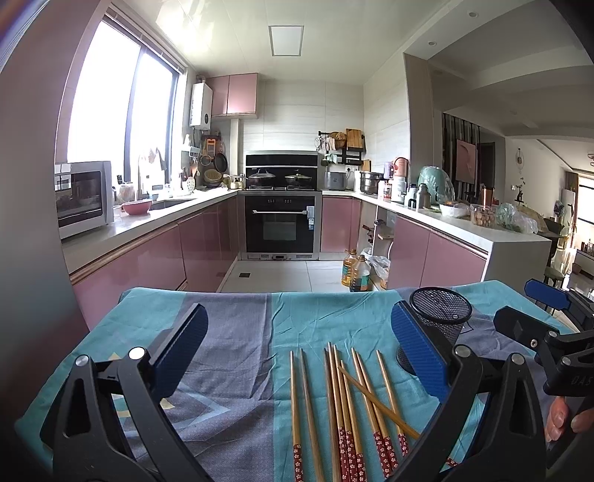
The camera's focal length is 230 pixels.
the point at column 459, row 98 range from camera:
204 cm
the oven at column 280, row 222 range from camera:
240 cm
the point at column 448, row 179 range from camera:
145 cm
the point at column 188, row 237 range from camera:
113 cm
